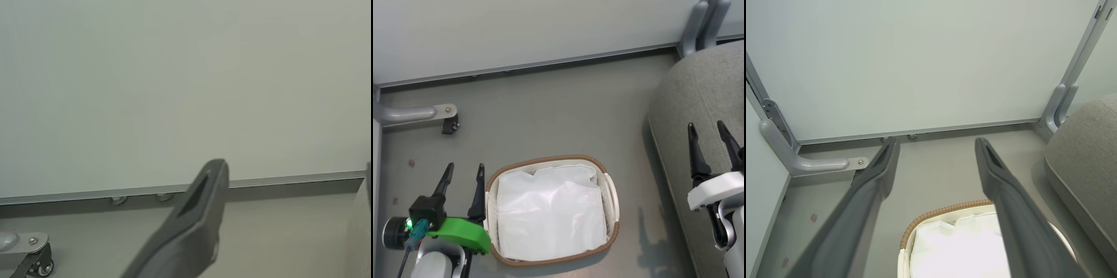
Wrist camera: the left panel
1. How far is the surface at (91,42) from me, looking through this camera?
~23.5 in
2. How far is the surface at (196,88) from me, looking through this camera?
~23.7 in
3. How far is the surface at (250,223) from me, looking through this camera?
~27.5 in
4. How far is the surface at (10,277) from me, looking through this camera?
~27.3 in
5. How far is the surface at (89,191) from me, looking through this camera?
~31.1 in
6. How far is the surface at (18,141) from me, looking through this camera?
~29.2 in
